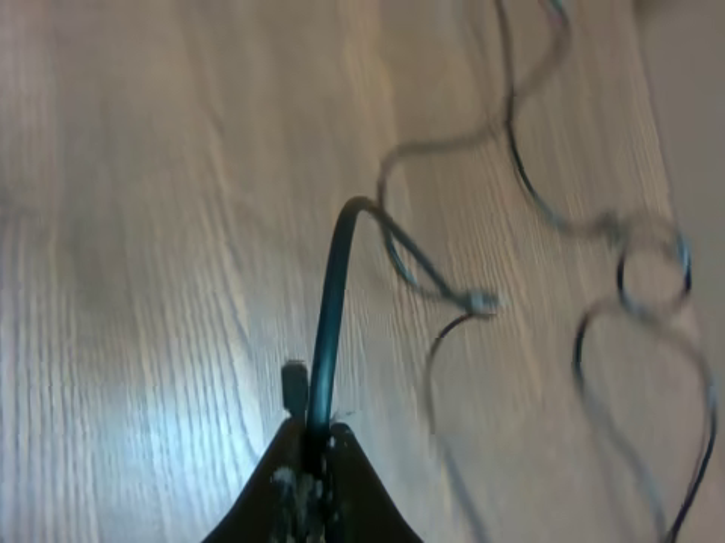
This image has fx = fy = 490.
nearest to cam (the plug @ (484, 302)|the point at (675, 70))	the plug @ (484, 302)
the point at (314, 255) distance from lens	41.0cm
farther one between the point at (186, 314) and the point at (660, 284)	the point at (660, 284)
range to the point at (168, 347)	35.0cm
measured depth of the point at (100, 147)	34.4cm
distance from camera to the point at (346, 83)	44.4cm
